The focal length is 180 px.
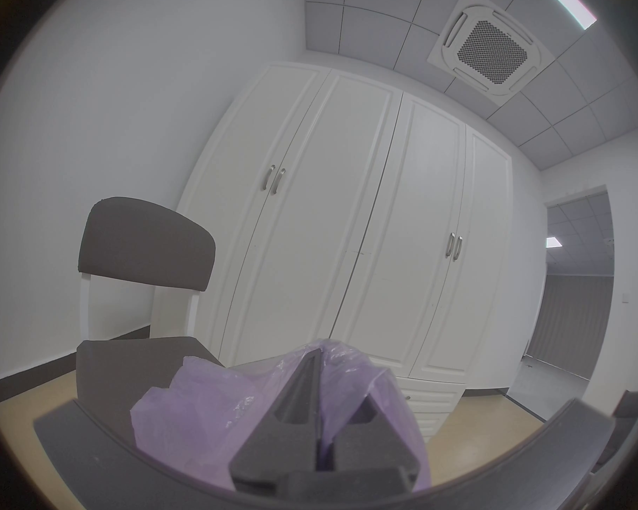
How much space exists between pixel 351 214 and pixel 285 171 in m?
0.313

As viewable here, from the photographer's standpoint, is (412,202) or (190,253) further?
(412,202)

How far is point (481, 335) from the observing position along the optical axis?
0.654 m

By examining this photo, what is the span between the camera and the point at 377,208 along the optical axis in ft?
2.216

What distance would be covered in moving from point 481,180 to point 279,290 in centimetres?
109.3

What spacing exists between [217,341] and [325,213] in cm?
67.5

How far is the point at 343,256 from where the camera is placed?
66.6 cm

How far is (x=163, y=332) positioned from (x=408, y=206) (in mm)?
1221

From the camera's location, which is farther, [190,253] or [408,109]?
[408,109]

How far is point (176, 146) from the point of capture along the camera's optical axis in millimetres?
594

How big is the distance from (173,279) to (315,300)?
47.1 centimetres

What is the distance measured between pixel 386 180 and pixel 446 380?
37.97 inches

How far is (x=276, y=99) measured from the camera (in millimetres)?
700

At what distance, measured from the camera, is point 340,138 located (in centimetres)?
68.9

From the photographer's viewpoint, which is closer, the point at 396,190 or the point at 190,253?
the point at 190,253

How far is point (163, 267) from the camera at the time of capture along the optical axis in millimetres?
401

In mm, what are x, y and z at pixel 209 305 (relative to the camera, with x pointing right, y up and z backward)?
(-443, -202, -655)

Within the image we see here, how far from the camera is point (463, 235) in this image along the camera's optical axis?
0.675m

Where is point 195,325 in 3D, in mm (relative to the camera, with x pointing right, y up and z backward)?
(-522, -294, -650)

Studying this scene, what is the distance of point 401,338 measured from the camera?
65.4 cm

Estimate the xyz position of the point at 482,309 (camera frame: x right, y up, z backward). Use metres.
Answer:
(0.780, -0.254, -0.660)
